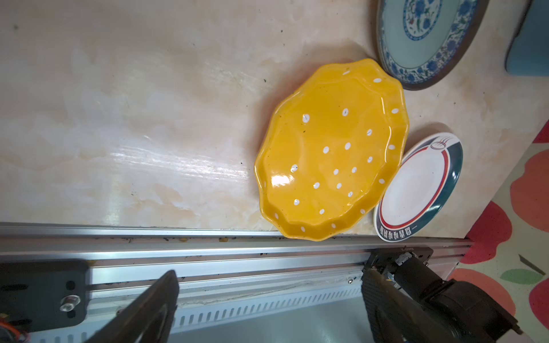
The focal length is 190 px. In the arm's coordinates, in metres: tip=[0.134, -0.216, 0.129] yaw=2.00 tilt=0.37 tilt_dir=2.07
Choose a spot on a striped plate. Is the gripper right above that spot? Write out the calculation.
Striped plate: at (419, 187)
Spot straight below the gripper: (225, 171)
Offset right in the picture ≈ 0.315 m
Offset up in the picture ≈ -0.078 m
Picture right, in the arm's axes = (cos(yaw), sin(yaw)) = (cos(2.00), sin(2.00)) = (-0.416, 0.909)
Picture up, in the arm's axes = (-sin(yaw), cos(yaw)) = (-0.909, -0.416)
Move = offset right * picture right + offset up * picture up = 0.315 * (-0.416, 0.909) + (-0.078) * (-0.909, -0.416) = (-0.060, 0.319) m
Target = tip + move = (0.134, -0.216) + (-0.060, 0.319) = (0.074, 0.103) m
Length of the move = sqrt((-0.060)^2 + 0.319^2) = 0.325 m
Lined up (within 0.02 m)? 0.325 >= 0.02, so no
